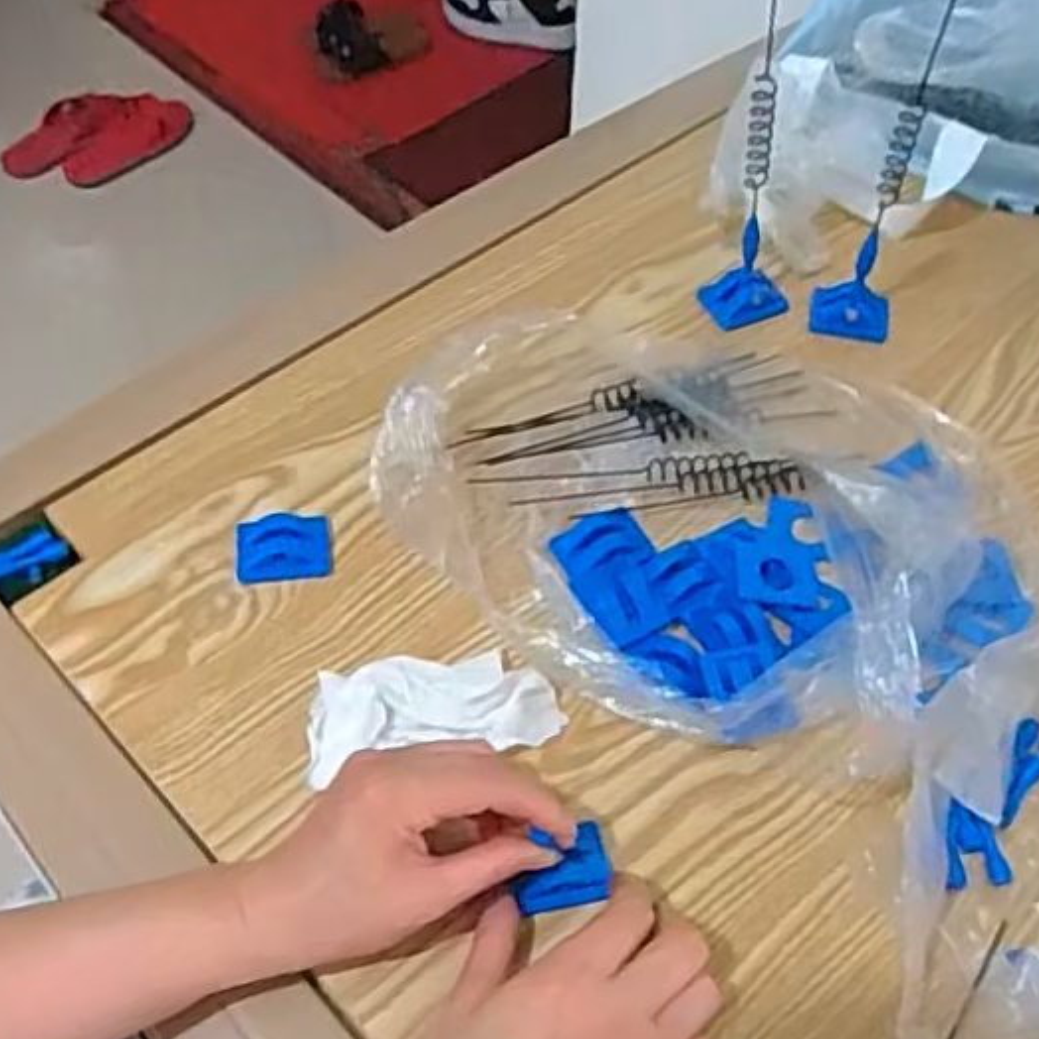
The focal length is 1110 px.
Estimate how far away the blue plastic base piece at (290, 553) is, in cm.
53.6
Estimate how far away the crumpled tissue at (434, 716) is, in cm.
49.2
